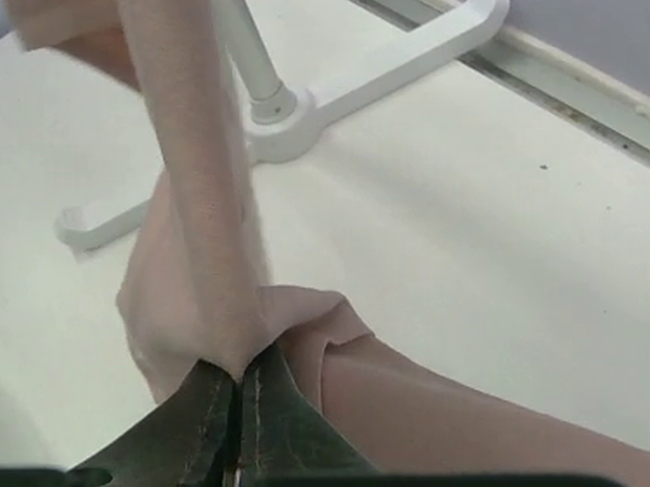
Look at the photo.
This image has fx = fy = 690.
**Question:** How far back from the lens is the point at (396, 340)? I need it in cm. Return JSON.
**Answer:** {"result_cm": 39}

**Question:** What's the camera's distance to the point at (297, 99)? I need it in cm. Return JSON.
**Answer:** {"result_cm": 50}

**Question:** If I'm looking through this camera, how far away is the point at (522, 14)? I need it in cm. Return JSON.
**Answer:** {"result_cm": 51}

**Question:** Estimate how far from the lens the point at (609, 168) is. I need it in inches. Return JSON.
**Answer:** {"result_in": 17}

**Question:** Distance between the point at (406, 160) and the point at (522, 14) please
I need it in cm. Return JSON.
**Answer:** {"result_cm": 14}

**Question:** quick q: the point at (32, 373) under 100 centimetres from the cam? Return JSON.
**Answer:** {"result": true}

